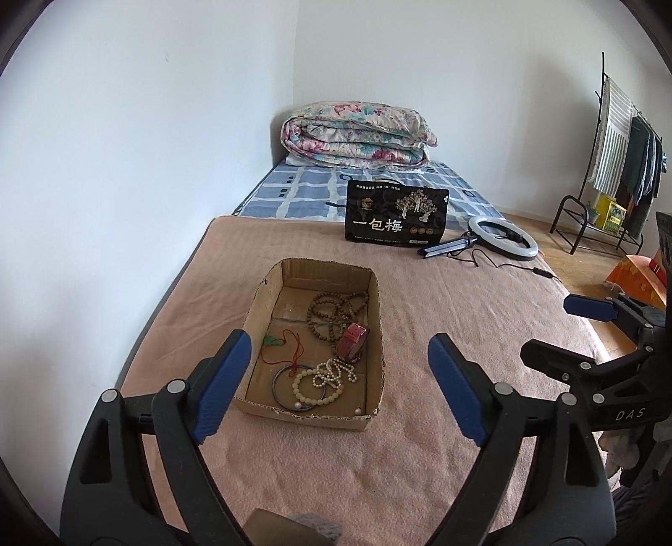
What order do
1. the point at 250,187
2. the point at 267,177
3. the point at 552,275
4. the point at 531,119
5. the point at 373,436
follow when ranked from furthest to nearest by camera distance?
the point at 531,119
the point at 267,177
the point at 250,187
the point at 552,275
the point at 373,436

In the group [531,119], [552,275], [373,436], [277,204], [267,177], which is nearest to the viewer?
[373,436]

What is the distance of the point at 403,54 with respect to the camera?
46.41 inches

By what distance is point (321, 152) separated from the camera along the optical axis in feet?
3.657

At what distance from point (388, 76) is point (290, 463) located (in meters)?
1.787

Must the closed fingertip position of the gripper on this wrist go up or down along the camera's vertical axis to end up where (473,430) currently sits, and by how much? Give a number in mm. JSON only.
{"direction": "down", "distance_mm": 22}

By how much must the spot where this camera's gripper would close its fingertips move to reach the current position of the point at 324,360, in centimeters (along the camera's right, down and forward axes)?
(-1.7, 9.8, 21.6)

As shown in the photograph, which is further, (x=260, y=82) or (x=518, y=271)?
(x=260, y=82)

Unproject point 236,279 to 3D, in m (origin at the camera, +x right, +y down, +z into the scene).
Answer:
(-0.194, 0.027, 0.474)

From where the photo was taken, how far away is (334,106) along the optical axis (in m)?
1.022

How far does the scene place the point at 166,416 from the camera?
5.9 cm

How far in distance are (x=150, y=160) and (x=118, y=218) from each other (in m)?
0.129

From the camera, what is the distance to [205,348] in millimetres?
338

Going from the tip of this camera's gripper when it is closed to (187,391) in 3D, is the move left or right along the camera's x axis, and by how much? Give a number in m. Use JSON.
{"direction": "left", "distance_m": 0.052}

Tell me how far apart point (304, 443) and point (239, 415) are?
0.292ft

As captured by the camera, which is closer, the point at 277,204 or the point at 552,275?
the point at 552,275

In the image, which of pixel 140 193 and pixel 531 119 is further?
pixel 531 119

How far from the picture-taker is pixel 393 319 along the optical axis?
0.421 m

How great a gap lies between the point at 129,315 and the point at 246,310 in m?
0.213

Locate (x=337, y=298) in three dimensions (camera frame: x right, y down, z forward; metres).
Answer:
(0.001, 0.058, 0.447)

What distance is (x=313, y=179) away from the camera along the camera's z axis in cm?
100.9

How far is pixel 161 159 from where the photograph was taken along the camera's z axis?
382 millimetres

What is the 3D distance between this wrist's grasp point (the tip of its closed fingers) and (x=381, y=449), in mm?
225

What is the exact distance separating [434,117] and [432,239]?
129.3 cm

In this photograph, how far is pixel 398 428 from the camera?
271mm

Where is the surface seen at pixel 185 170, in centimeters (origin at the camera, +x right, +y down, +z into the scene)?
(-33.1, -20.6, 47.1)

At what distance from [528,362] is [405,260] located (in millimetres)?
451
